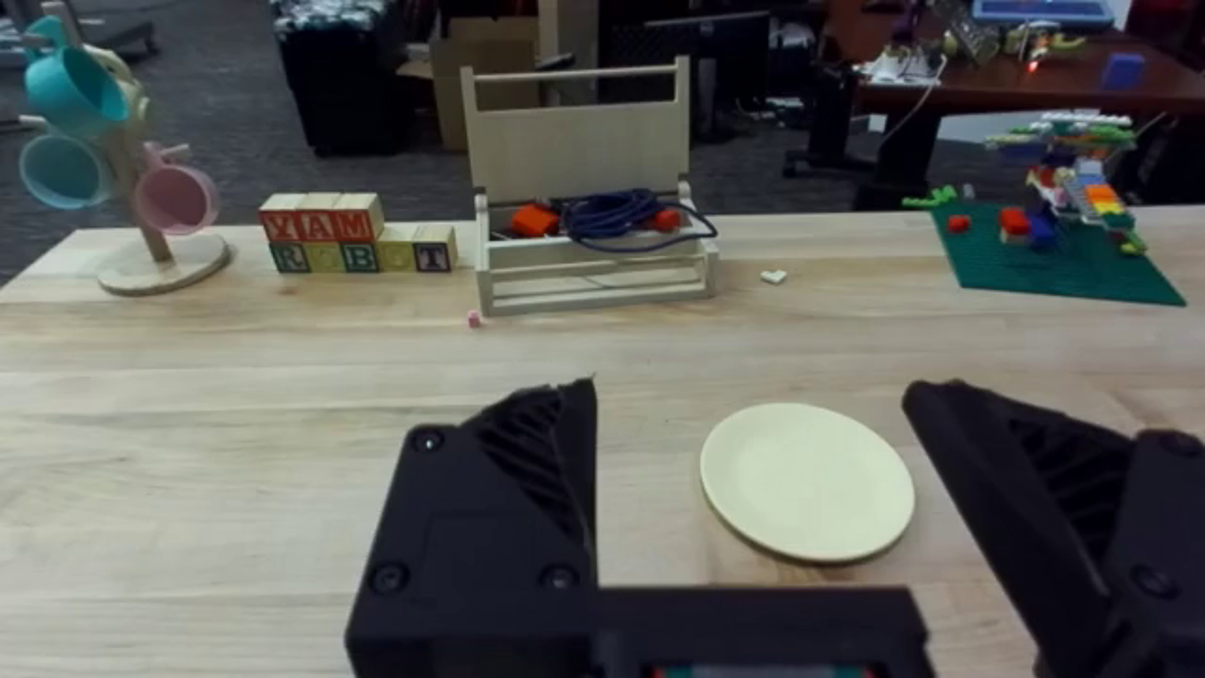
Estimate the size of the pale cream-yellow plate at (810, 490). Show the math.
True span ~ 11.4 cm
Edges: (705, 448), (910, 516)
Apparent span = sqrt((910 - 705)**2 + (516 - 448)**2) = 216 px
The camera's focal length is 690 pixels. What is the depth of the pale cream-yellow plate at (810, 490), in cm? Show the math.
Depth = focal length * true span / apparent span = 690 * 11.4 / 216 = 36.4 cm
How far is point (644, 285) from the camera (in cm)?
54.2
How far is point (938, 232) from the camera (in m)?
0.62
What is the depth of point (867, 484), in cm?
38.1
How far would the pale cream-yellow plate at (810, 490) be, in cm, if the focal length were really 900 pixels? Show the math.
Depth = focal length * true span / apparent span = 900 * 11.4 / 216 = 47.5 cm
